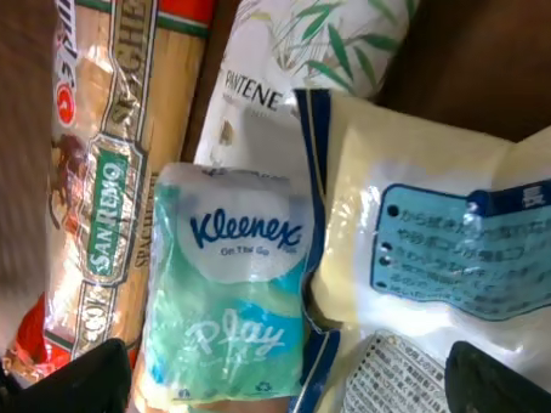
In reality, the Kleenex packet is 44 millimetres wide.
The pouch is at a depth of 82 millimetres.
A string stretched from the pouch at pixel [484, 219] to the Kleenex packet at pixel [226, 292] would measure 67 millimetres.
The Kleenex packet sits 108 millimetres from the camera.
